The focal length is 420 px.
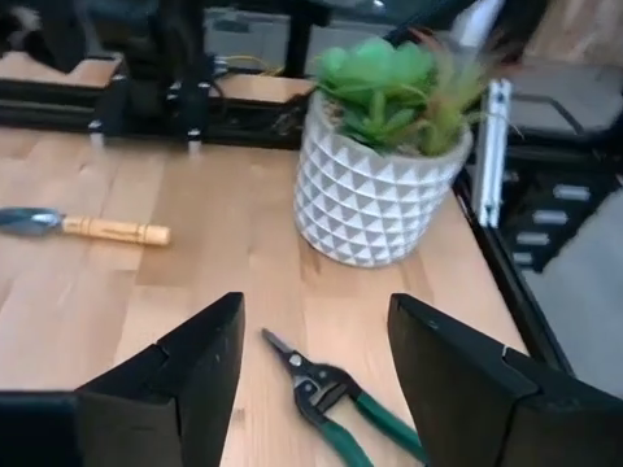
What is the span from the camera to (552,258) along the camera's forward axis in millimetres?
651

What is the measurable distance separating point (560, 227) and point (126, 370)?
66.2 centimetres

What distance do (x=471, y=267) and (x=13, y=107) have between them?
20.59 inches

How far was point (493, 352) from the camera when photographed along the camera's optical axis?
0.07m

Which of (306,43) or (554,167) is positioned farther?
(306,43)

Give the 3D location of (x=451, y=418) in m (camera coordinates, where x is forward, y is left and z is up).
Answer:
(0.077, -0.025, -0.033)

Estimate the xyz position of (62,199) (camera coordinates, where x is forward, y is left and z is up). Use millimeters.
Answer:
(383, 239, 33)

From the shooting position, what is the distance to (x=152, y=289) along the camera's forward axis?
334 mm

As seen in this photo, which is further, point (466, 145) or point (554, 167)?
point (554, 167)

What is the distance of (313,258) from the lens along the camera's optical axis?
0.39 m

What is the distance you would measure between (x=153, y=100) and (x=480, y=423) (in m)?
0.45

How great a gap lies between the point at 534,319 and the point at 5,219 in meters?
0.47

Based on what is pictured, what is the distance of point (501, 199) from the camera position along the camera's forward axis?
1.896 feet

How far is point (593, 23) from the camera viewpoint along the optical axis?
281.3 centimetres

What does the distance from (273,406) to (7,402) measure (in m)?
0.28

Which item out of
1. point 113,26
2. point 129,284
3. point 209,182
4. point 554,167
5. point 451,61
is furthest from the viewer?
point 554,167

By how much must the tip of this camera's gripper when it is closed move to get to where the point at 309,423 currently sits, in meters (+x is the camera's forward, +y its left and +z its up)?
(0.176, 0.003, -0.110)

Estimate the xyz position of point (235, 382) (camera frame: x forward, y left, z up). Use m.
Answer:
(0.092, 0.017, -0.033)

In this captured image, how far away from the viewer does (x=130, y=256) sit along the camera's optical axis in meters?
0.35

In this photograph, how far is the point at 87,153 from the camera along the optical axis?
43.3 centimetres

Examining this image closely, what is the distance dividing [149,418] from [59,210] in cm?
39.2

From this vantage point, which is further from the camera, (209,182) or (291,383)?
(209,182)

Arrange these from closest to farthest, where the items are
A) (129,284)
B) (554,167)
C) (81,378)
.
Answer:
(81,378)
(129,284)
(554,167)

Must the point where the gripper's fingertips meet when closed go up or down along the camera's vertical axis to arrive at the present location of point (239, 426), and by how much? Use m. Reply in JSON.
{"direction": "down", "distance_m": 0.108}

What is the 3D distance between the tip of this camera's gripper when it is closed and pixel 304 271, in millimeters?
267

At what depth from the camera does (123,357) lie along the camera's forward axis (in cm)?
29.1

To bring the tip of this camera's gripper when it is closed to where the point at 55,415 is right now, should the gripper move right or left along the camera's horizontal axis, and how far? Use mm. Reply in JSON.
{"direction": "left", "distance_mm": 22}
